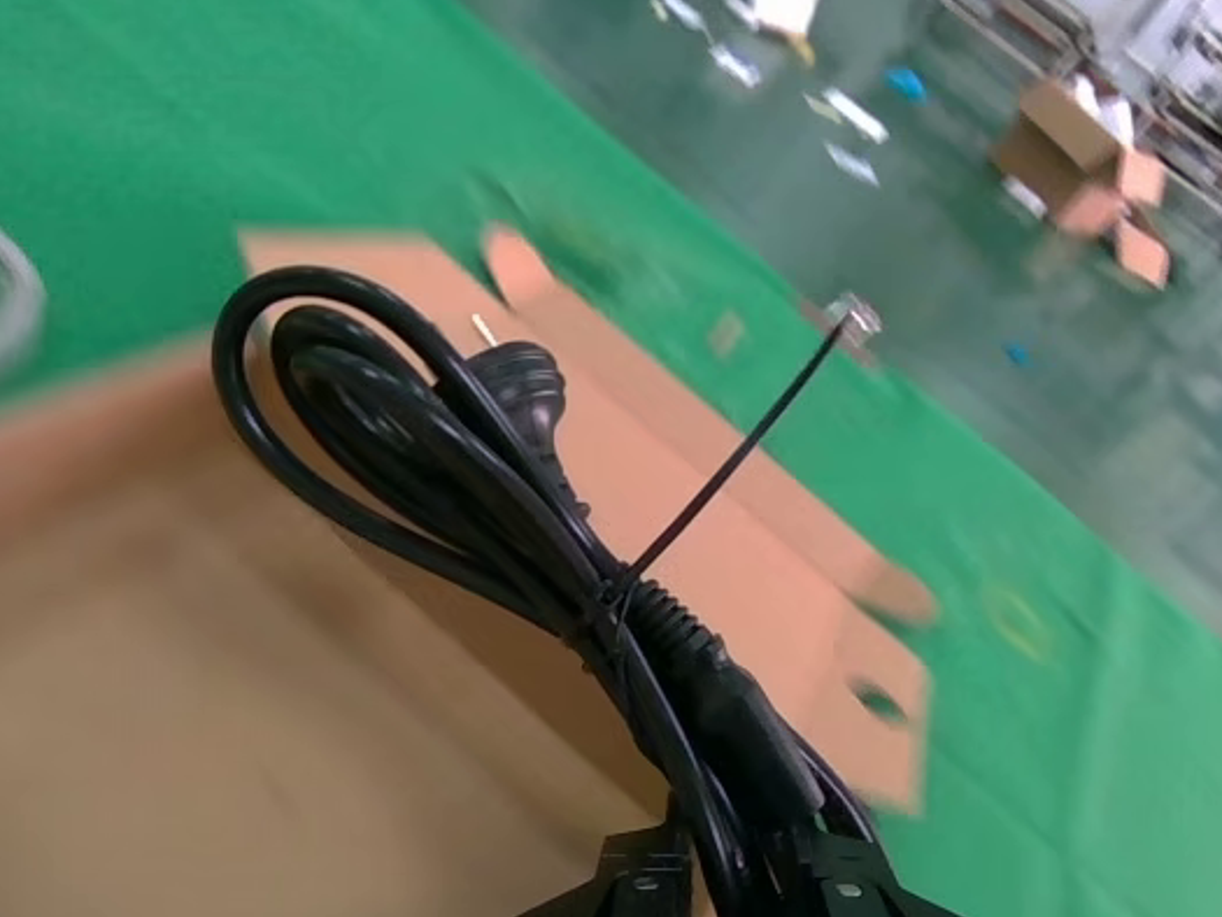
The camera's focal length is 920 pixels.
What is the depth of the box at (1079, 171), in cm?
392.3
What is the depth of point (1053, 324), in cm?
346.2
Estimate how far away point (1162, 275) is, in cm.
439.9
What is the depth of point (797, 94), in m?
3.673
